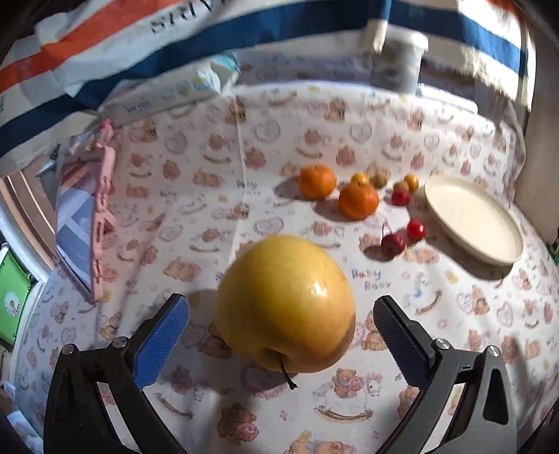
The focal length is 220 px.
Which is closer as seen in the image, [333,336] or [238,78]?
[333,336]

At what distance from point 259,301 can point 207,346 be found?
0.098 meters

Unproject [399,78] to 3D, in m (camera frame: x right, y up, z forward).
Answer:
(0.174, 0.218, 0.229)

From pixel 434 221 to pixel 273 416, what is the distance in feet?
0.963

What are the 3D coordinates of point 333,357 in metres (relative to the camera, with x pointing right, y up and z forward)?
(0.030, -0.071, 0.101)

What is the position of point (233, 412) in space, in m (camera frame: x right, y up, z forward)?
(-0.034, -0.134, 0.112)

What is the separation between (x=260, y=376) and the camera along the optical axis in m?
0.135

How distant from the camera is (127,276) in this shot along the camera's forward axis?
220 mm

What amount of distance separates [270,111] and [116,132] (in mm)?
241

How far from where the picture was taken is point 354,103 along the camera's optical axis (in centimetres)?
24.8

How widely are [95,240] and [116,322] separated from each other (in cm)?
9.2

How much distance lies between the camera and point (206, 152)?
0.289 metres

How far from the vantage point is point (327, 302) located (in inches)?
3.83

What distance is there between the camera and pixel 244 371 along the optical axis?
5.42 inches

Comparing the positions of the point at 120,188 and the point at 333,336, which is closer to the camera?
the point at 333,336

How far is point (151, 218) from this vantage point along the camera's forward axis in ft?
0.996

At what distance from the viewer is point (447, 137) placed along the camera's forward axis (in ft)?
0.878

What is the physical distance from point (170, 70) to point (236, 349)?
1.172ft

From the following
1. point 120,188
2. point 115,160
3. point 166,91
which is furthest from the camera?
point 120,188

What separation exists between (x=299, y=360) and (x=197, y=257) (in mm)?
168

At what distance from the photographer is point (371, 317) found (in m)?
0.164

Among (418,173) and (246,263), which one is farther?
(418,173)

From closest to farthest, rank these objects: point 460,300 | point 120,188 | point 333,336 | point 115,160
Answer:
point 333,336 → point 460,300 → point 115,160 → point 120,188
